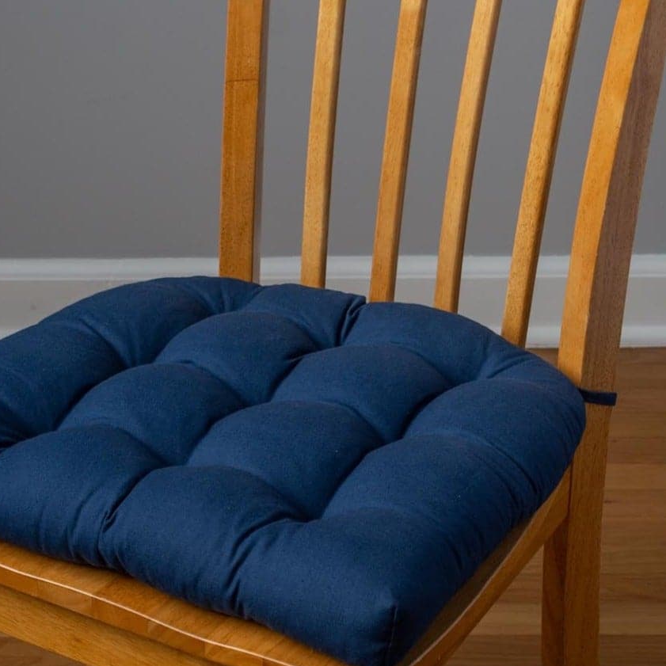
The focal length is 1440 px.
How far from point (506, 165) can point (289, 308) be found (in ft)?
3.68

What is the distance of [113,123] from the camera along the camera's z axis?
6.95 feet

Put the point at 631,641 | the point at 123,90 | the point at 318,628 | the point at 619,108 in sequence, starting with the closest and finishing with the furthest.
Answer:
the point at 318,628 < the point at 619,108 < the point at 631,641 < the point at 123,90

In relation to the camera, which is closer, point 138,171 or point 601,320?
point 601,320

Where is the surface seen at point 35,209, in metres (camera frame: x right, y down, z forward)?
(-0.44, -0.18, 2.15)

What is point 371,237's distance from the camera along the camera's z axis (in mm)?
2174

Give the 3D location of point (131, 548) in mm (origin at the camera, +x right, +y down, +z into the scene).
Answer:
(-114, 121, 800)

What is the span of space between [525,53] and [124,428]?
4.36 feet

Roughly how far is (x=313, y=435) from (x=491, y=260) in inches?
53.5

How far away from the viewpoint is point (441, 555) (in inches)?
30.9

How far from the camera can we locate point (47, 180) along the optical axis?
214 cm

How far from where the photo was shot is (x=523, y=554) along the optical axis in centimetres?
92

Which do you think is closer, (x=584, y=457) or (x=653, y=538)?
(x=584, y=457)

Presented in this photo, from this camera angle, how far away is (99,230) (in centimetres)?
217

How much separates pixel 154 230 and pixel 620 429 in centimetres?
75

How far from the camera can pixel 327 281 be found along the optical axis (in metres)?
2.18

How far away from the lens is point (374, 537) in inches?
30.5

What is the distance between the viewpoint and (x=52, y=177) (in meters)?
2.14

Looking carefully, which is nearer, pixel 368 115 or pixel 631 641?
pixel 631 641

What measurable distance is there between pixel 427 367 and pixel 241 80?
0.30m

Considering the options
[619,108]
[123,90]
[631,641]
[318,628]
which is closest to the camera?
[318,628]

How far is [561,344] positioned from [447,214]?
16cm

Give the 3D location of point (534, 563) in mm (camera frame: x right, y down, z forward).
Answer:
(233, 266, 1652)
